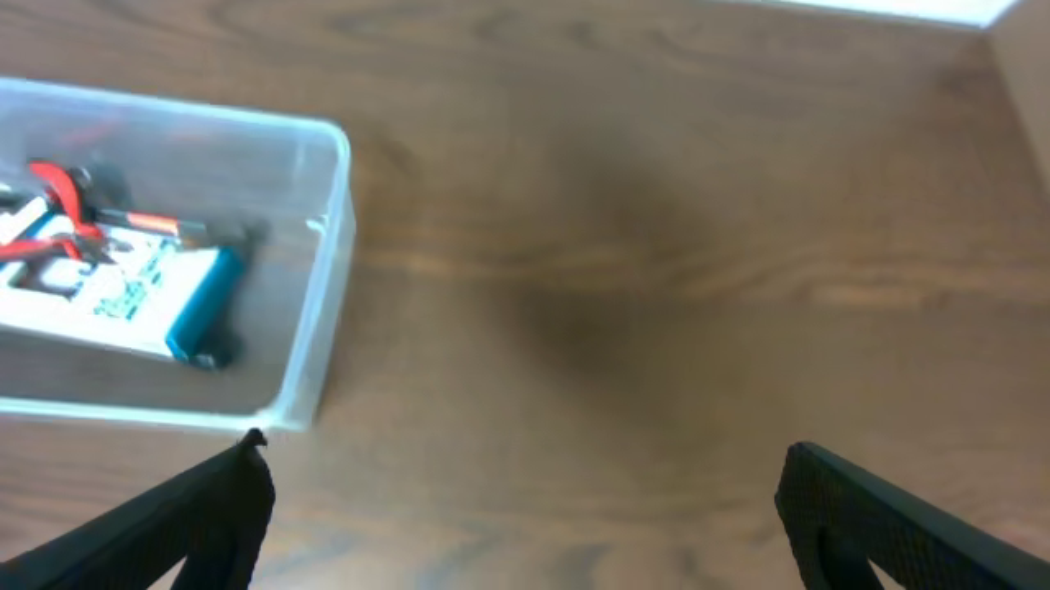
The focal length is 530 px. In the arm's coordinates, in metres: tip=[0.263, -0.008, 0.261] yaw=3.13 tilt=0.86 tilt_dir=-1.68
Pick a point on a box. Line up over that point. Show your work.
Box: at (199, 161)
Going straight down, the gripper lands at: (475, 521)
Error right in the image ≈ -0.192 m
Error up in the image ≈ 0.214 m
Image right, in the arm's axes = (cos(yaw), sin(yaw)) = (cos(3.13), sin(3.13)) = (-1.000, 0.012)
Image up, in the arm's axes = (-sin(yaw), cos(yaw)) = (-0.012, -1.000)
Move = error right × image right + error up × image up = -0.192 × (-1.000, 0.012) + 0.214 × (-0.012, -1.000) = (0.189, -0.216) m
Target = tip + move = (0.263, -0.008) + (0.189, -0.216) = (0.452, -0.224) m
Length of the move = √(0.189² + (-0.216)²) = 0.287 m
Lined up to begin with (within 0.02 m)? 0.287 ≥ 0.02, so no
